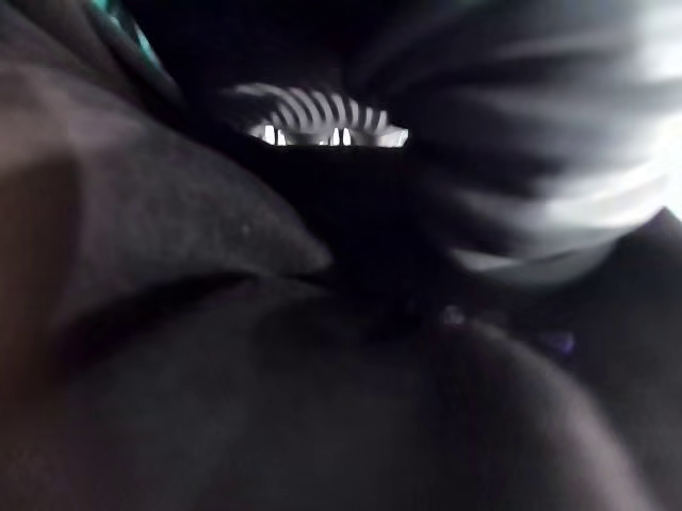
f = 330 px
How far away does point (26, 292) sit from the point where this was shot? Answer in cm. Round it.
7

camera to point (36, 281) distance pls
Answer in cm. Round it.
7

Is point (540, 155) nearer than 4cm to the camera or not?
No.

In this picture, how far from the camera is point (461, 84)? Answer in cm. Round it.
6

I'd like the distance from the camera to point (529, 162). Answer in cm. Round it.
7

